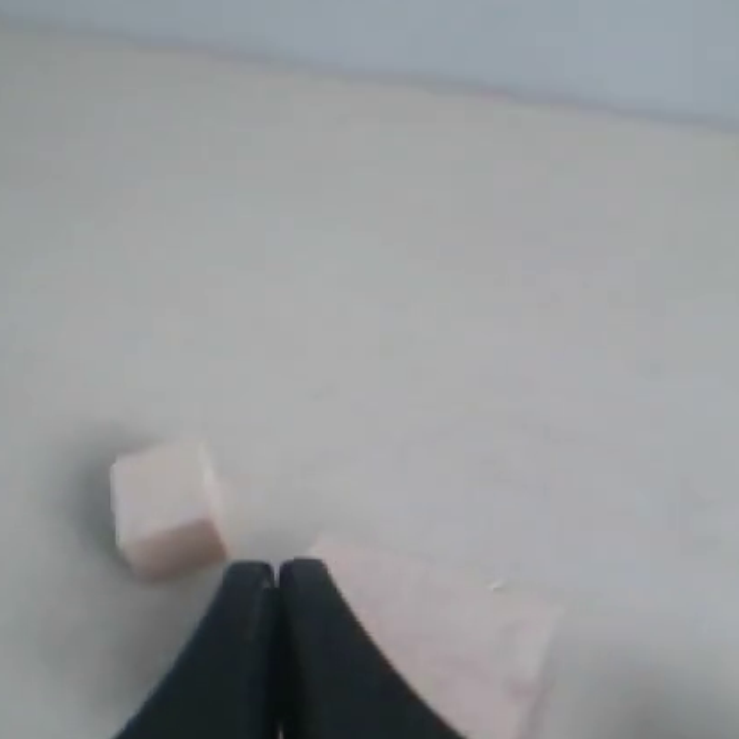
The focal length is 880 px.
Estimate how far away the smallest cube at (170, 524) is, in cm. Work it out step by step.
Actual size: about 5.7 cm
Opposite edges: (153, 446), (182, 574)
Apparent size = sqrt((182 - 153)^2 + (574 - 446)^2) = 131 px
Depth = focal length * actual size / apparent size = 880 * 5.7 / 131 = 38.3 cm
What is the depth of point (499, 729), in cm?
24.1
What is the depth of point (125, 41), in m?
0.652
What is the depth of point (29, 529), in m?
0.417
